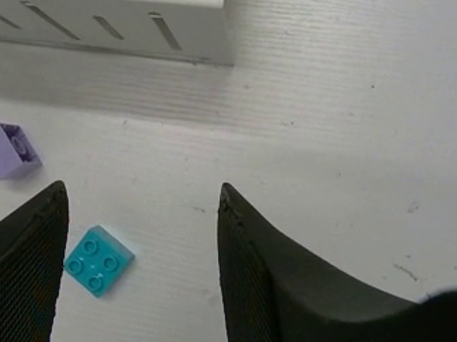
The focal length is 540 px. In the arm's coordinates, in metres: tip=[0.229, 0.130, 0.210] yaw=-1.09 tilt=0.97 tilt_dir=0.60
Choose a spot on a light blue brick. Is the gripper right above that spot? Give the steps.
Light blue brick: at (100, 258)
Where the gripper would land: (210, 183)
Error right in the picture ~ -0.067 m
Error up in the picture ~ -0.047 m
Picture right, in the arm's axes = (cos(yaw), sin(yaw)) = (cos(-1.09), sin(-1.09)) = (0.462, -0.887)
Picture up, in the arm's axes = (-sin(yaw), cos(yaw)) = (0.887, 0.462)
Move = error right * picture right + error up * picture up = -0.067 * (0.462, -0.887) + (-0.047) * (0.887, 0.462) = (-0.073, 0.038) m
New position = tip + move = (0.229, 0.130) + (-0.073, 0.038) = (0.156, 0.168) m
Distance to move = sqrt((-0.073)**2 + 0.038**2) = 0.082 m
Lined up (within 0.02 m)? 0.082 >= 0.02, so no
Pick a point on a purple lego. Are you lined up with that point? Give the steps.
Purple lego: at (6, 147)
Where the gripper would land: (210, 183)
Error right in the picture ~ -0.125 m
Error up in the picture ~ 0.022 m
Picture right, in the arm's axes = (cos(yaw), sin(yaw)) = (cos(-1.09), sin(-1.09)) = (0.462, -0.887)
Picture up, in the arm's axes = (-sin(yaw), cos(yaw)) = (0.887, 0.462)
Move = error right * picture right + error up * picture up = -0.125 * (0.462, -0.887) + 0.022 * (0.887, 0.462) = (-0.038, 0.121) m
New position = tip + move = (0.229, 0.130) + (-0.038, 0.121) = (0.191, 0.251) m
Distance to move = sqrt((-0.038)**2 + 0.121**2) = 0.127 m
Lined up (within 0.02 m)? 0.127 >= 0.02, so no
